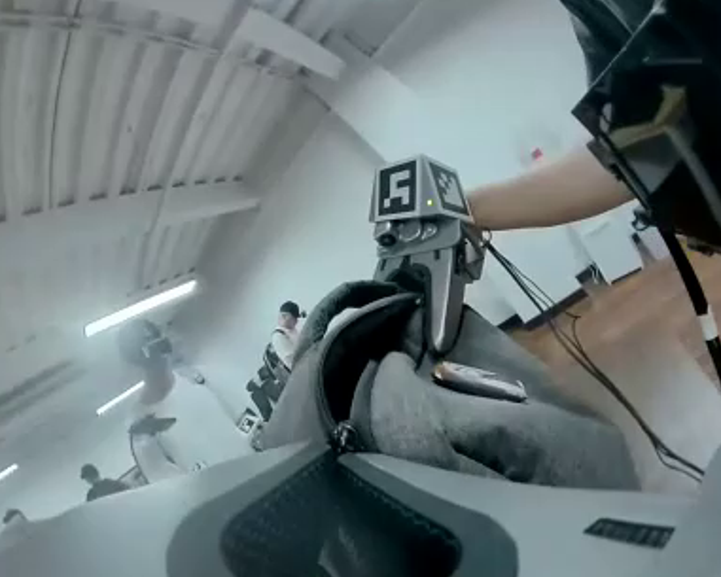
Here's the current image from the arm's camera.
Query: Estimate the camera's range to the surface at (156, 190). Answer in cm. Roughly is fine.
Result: Roughly 202 centimeters from the viewpoint.
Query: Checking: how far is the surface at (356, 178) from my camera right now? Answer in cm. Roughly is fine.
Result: I'd say 257 centimeters.
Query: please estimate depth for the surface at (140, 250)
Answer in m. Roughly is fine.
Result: Roughly 2.48 meters from the viewpoint.
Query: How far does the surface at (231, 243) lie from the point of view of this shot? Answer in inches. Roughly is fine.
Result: It's 134 inches away.
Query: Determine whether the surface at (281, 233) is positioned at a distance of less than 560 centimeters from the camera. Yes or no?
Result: yes
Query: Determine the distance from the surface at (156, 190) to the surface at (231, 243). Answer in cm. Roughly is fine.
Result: That's roughly 141 centimeters.
